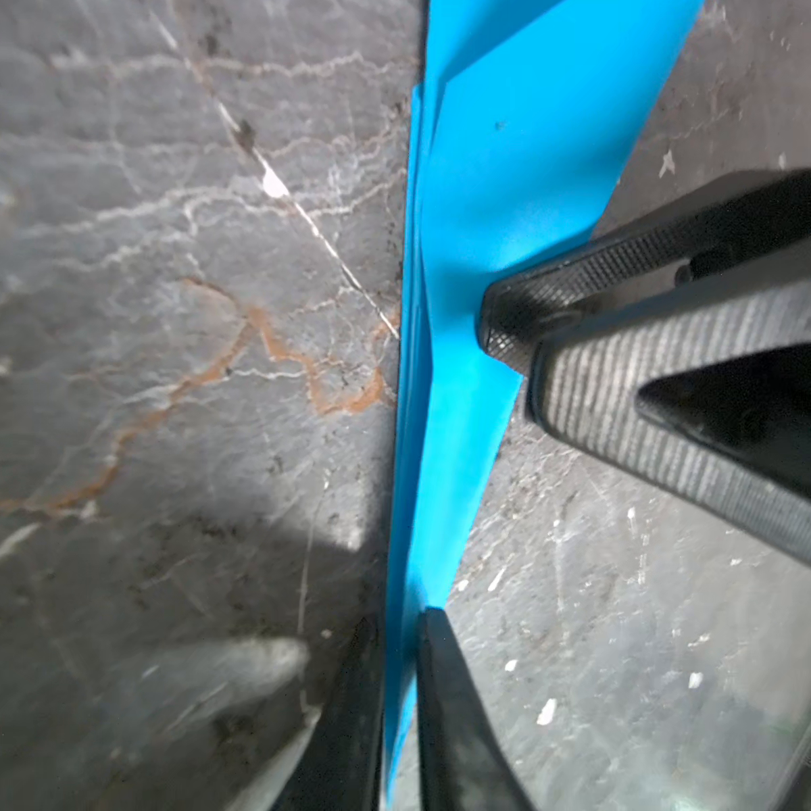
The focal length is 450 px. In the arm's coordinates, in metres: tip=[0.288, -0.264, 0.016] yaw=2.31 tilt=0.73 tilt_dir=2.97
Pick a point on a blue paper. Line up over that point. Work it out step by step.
Blue paper: at (497, 176)
Spot straight below the gripper: (396, 646)
Offset right in the picture: about 0.024 m
Offset up in the picture: about 0.093 m
Picture right, in the arm's axes = (cos(yaw), sin(yaw)) = (cos(2.31), sin(2.31)) = (-0.674, 0.739)
Picture up, in the arm's axes = (-sin(yaw), cos(yaw)) = (-0.739, -0.674)
Move = offset right * picture right + offset up * picture up = 0.024 * (-0.674, 0.739) + 0.093 * (-0.739, -0.674) = (-0.085, -0.045) m
Goal = tip + move = (0.288, -0.264) + (-0.085, -0.045) = (0.203, -0.309) m
Distance to move = sqrt((-0.085)^2 + (-0.045)^2) = 0.096 m
Already lined up (within 0.02 m)? 0.096 >= 0.02, so no
